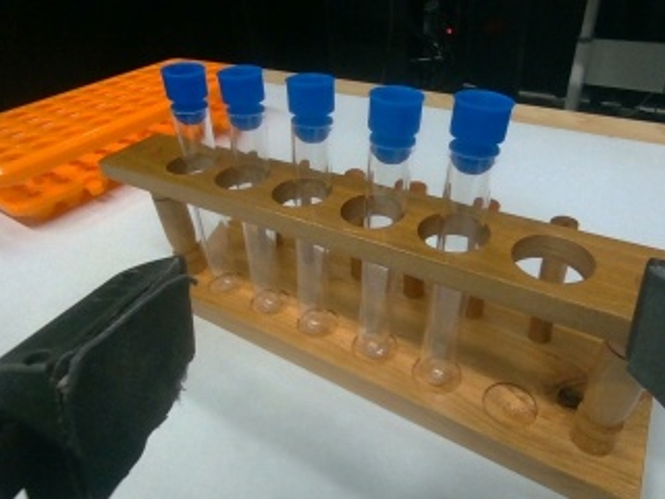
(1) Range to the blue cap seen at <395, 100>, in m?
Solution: 0.132
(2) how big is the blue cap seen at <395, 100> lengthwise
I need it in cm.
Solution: 2.3
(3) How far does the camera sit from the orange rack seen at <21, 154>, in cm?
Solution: 31.2
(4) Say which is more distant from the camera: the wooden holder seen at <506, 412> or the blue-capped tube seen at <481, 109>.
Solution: wooden holder
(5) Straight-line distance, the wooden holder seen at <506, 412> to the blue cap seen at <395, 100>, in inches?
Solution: 4.7
